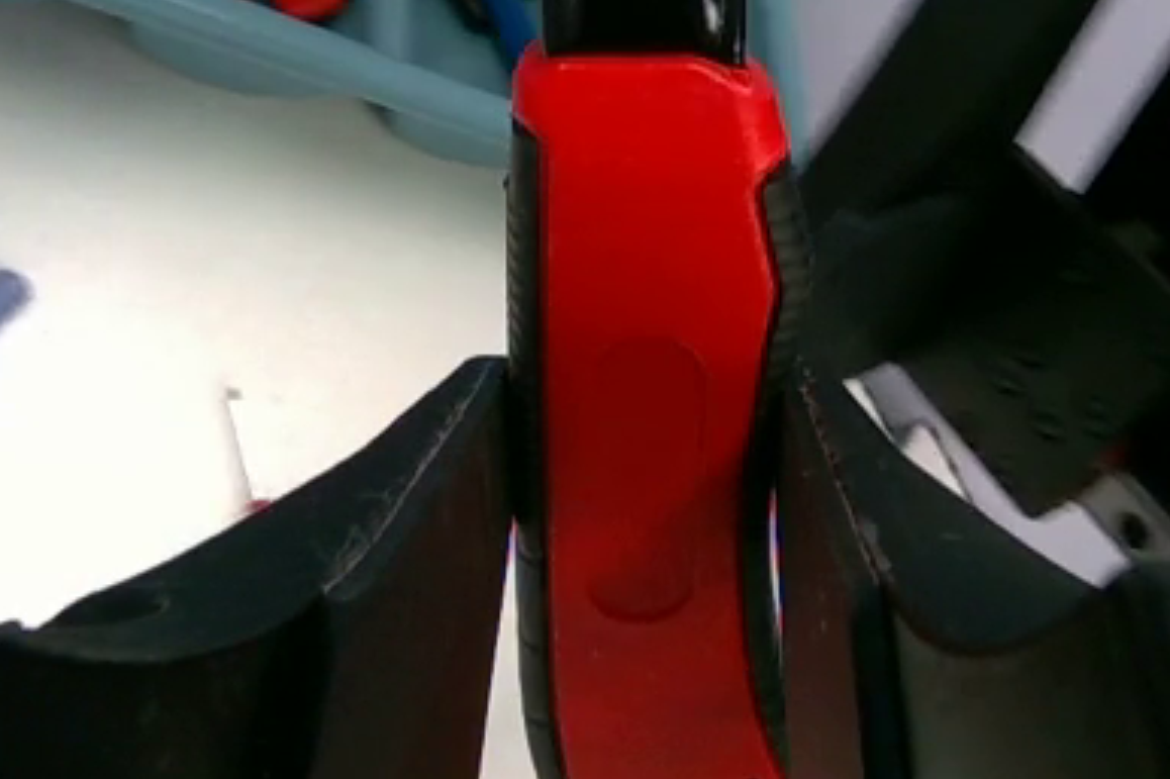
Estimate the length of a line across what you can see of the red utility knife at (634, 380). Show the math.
Physical size ≈ 2.8 cm
Edges: (513, 380), (783, 380)
Size in pixels = 783 - 513 = 270 px
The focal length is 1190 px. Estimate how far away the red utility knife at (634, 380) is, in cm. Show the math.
Depth = focal length · physical size / size in pixels = 1190 · 2.8 / 270 = 12.3 cm
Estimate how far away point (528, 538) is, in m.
0.14
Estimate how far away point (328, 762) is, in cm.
7.2
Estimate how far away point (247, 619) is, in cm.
6.9
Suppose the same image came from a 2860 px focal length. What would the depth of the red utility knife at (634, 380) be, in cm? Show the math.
Depth = focal length · physical size / size in pixels = 2860 · 2.8 / 270 = 29.7 cm
